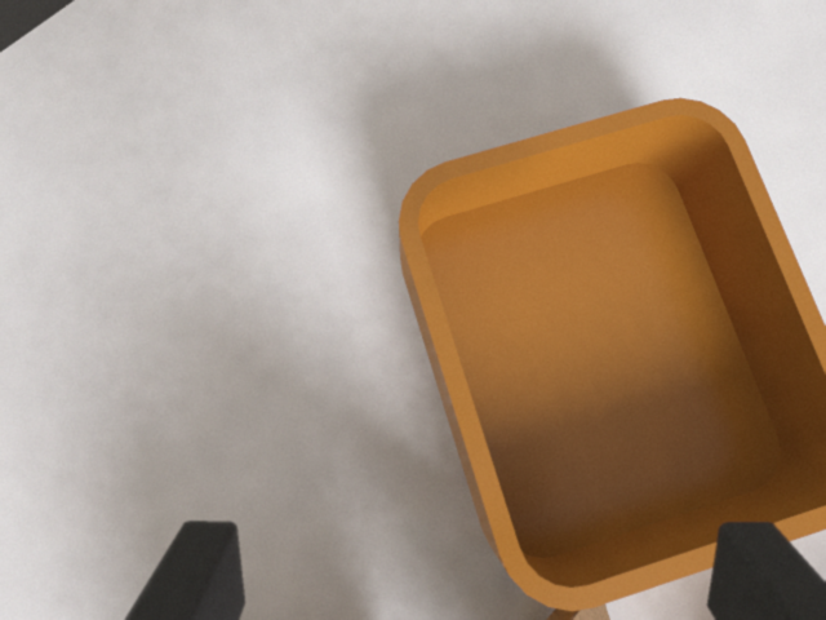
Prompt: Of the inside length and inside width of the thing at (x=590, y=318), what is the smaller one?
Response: 10.7 cm

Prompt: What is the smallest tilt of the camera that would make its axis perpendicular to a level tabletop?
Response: 10°

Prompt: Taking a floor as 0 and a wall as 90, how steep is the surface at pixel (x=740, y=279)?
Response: 90°

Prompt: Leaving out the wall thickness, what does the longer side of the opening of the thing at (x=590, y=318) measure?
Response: 13.0 cm

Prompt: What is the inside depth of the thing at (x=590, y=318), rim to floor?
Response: 3.8 cm

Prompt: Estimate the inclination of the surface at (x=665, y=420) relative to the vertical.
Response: 90°

